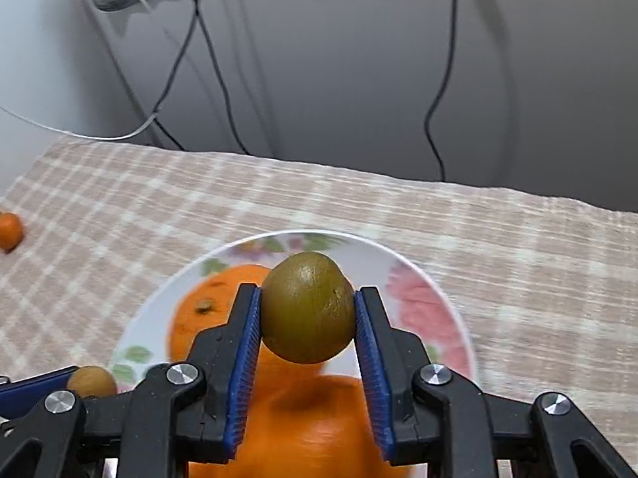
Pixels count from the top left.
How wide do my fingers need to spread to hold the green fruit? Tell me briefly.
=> A grasp on the green fruit requires a jaw opening of about 2.7 cm.
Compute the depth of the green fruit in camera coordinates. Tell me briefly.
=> In this image, the depth of the green fruit is roughly 10.8 cm.
